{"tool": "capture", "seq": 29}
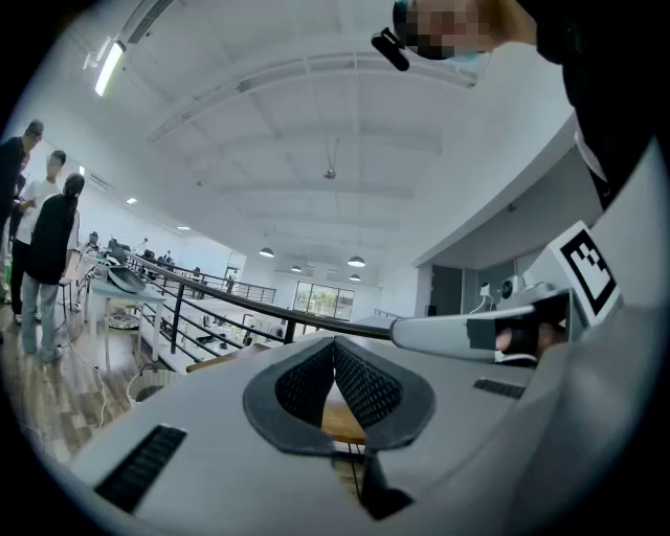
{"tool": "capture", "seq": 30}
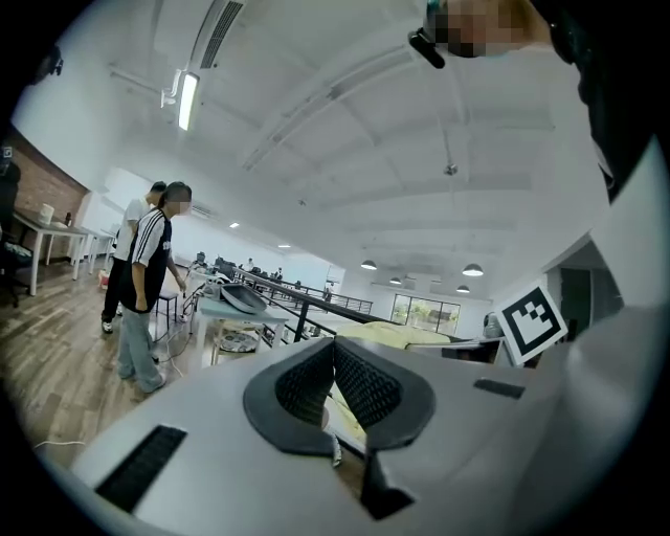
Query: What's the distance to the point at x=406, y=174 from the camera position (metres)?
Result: around 2.81 metres
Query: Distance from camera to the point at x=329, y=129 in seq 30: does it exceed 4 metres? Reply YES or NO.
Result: NO
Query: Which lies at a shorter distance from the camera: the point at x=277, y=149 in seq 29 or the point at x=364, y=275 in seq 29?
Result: the point at x=277, y=149 in seq 29
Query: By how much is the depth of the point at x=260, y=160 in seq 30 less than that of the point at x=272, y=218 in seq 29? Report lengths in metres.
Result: 2.38 metres
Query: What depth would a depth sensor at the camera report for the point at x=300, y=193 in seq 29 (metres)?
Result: around 3.95 metres
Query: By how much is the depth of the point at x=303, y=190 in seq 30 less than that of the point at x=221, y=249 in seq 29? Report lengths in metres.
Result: 1.48 metres
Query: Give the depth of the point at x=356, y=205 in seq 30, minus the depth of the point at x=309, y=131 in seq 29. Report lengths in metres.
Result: 2.18 metres
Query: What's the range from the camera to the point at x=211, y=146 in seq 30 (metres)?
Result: around 2.46 metres
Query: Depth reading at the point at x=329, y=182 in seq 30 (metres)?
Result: around 3.67 metres
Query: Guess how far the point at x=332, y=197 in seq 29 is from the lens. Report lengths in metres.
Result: around 3.96 metres
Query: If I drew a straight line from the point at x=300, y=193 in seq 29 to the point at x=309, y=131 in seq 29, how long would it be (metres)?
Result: around 1.87 metres
